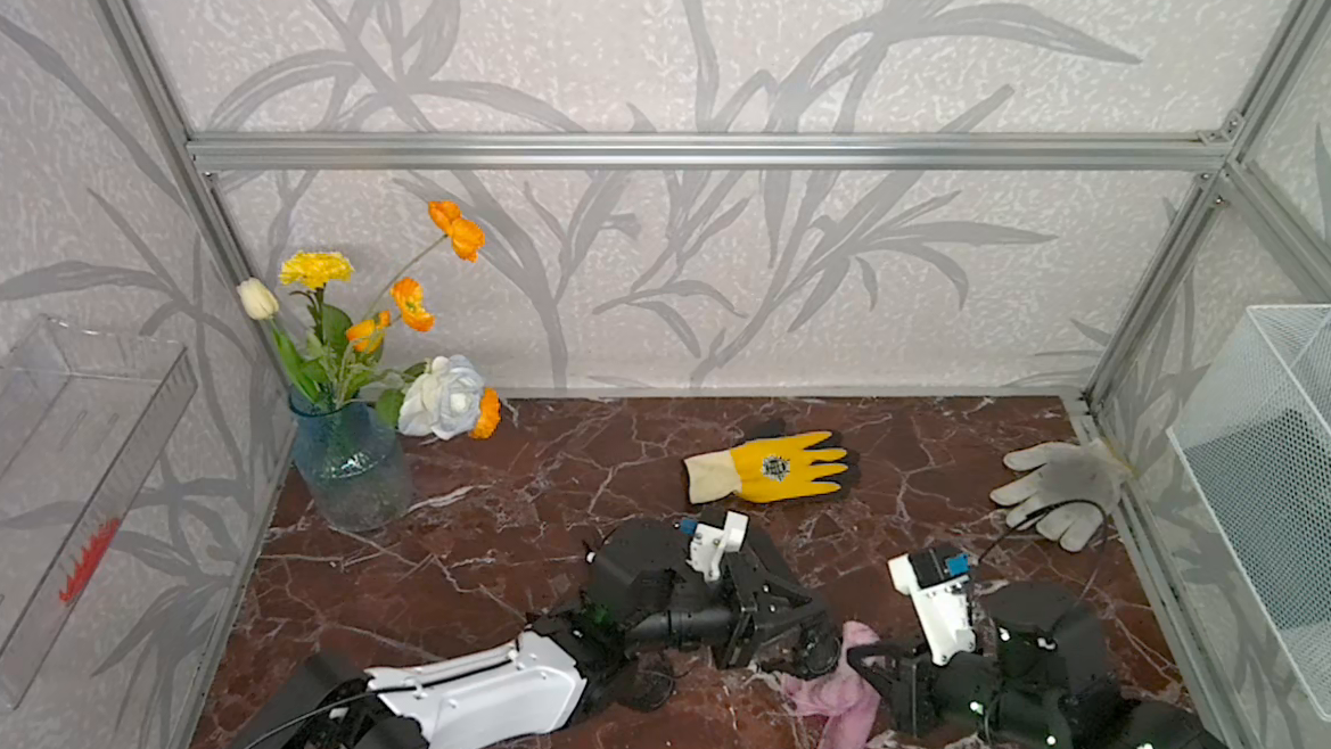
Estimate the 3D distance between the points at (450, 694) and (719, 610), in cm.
26.8
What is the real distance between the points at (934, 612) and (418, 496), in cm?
70.9
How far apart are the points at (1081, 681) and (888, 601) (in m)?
0.458
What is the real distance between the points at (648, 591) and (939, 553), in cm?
23.4
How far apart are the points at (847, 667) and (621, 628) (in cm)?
22.4
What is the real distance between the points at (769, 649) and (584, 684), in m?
0.197
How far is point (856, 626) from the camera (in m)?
0.760
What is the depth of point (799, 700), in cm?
81.6
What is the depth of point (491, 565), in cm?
104.9
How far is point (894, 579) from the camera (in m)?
0.690
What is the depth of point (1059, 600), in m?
0.576
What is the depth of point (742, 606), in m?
0.699
